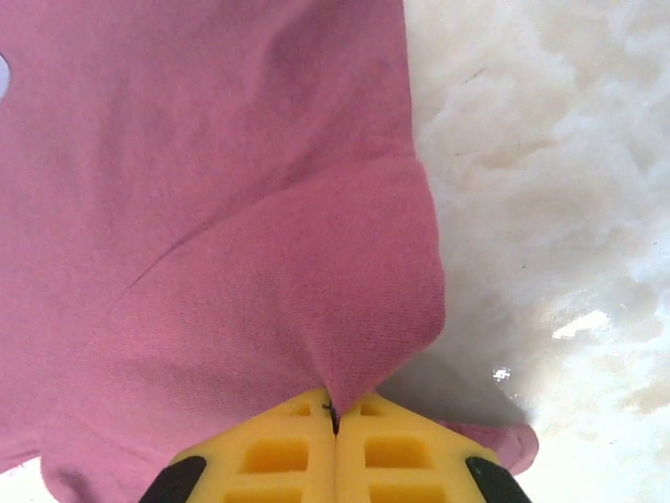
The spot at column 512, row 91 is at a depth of thirteen centimetres.
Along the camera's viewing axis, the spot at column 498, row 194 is thirteen centimetres out.
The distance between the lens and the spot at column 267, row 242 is fourteen centimetres.
